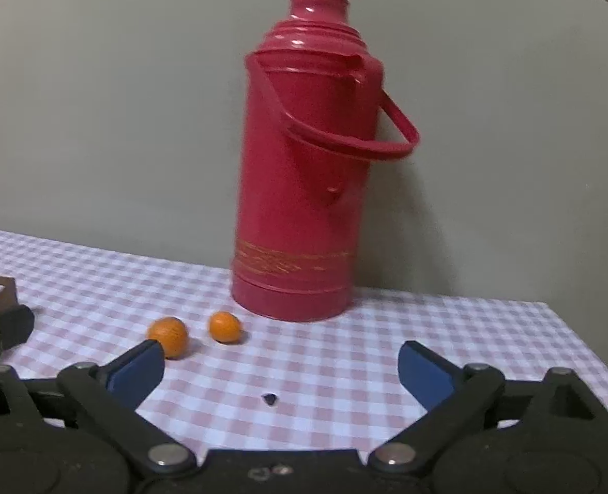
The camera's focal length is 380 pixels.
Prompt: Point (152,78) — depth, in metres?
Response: It's roughly 0.513 metres from the lens.

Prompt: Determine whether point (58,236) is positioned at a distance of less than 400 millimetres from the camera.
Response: No.

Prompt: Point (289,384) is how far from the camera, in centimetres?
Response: 31.4 centimetres, roughly.

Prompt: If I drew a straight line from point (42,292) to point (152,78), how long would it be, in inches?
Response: The distance is about 13.7 inches.

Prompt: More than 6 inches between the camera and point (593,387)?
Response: Yes.

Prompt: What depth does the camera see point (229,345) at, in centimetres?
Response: Around 35.8 centimetres.

